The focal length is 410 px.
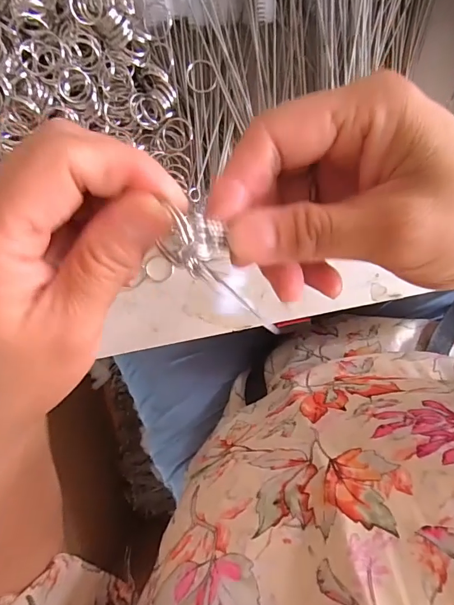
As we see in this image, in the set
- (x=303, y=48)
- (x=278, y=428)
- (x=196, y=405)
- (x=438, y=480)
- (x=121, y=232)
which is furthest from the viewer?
(x=196, y=405)

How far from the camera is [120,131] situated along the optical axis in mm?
338

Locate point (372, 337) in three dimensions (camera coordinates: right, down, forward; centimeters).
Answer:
(13.1, 3.1, 37.1)

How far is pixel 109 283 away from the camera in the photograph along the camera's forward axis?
138 mm

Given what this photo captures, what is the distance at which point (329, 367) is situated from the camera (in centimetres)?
33.4

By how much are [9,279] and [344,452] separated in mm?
184

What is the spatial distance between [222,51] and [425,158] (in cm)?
25.2

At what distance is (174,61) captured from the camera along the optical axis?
0.326 meters

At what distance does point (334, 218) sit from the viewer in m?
0.135

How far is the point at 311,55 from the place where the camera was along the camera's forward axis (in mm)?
306

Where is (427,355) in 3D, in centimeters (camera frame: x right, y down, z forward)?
(15.2, 4.1, 31.4)

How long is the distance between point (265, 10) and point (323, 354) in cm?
27.5

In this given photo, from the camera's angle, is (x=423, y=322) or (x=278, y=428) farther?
(x=423, y=322)

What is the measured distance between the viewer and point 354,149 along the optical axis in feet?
0.451

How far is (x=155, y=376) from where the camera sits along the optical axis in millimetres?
436

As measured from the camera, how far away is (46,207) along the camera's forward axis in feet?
0.401

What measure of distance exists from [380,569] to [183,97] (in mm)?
333

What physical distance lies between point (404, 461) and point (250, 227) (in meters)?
0.143

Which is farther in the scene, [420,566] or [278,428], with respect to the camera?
[278,428]

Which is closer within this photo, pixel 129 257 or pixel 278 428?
pixel 129 257

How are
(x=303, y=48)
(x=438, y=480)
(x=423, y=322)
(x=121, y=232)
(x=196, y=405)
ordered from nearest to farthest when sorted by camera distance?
1. (x=121, y=232)
2. (x=438, y=480)
3. (x=303, y=48)
4. (x=423, y=322)
5. (x=196, y=405)

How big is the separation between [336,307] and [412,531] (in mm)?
201

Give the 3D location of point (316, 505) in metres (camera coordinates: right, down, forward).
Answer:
(0.044, 0.100, 0.204)
